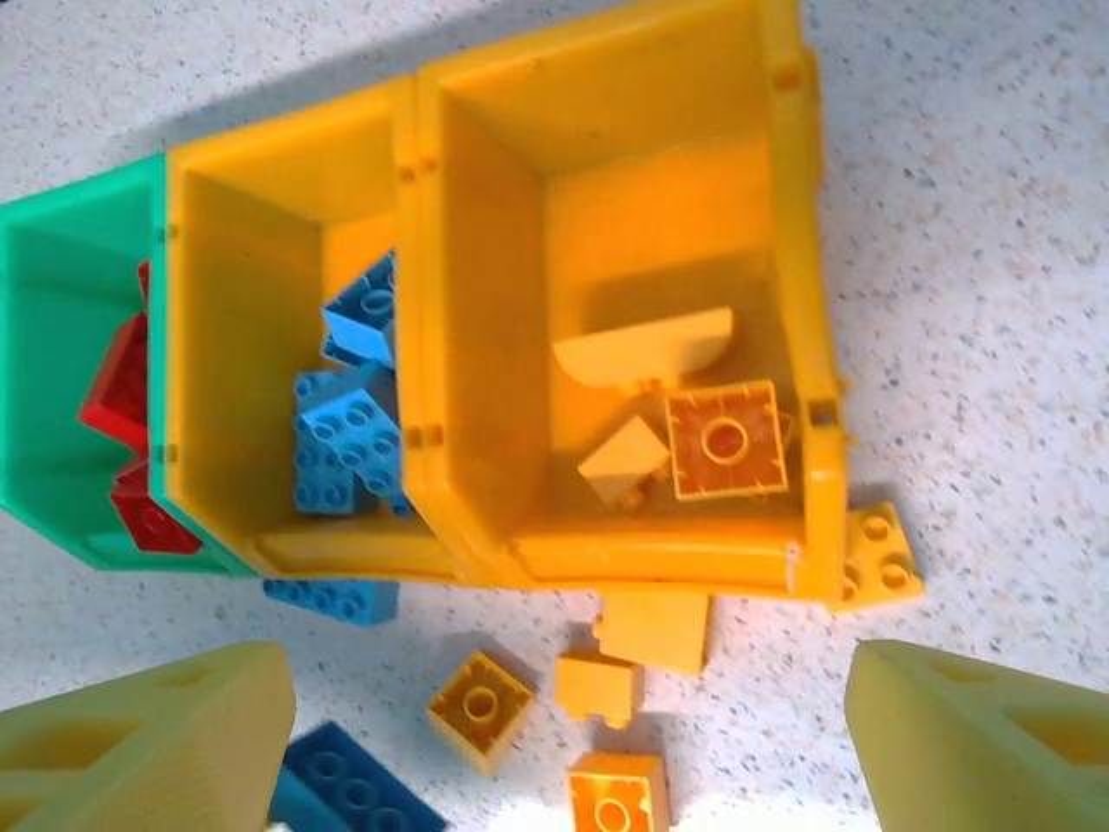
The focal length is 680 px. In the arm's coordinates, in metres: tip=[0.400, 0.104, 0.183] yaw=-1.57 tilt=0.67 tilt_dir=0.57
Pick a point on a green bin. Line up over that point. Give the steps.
Green bin: at (61, 295)
Spot straight below the gripper: (732, 566)
Offset right in the image ≈ -0.321 m
Offset up in the image ≈ 0.123 m
Image right, in the arm's axes = (cos(yaw), sin(yaw)) = (cos(-1.57), sin(-1.57)) = (0.001, -1.000)
Image up, in the arm's axes = (-sin(yaw), cos(yaw)) = (1.000, 0.001)
Move = offset right · image right + offset up · image up = -0.321 · (0.001, -1.000) + 0.123 · (1.000, 0.001) = (0.123, 0.321) m
Target = tip + move = (0.400, 0.104) + (0.123, 0.321) = (0.523, 0.425) m
Distance to move = √(0.123² + 0.321²) = 0.344 m
Lined up to begin with (within 0.02 m)? 0.344 ≥ 0.02, so no
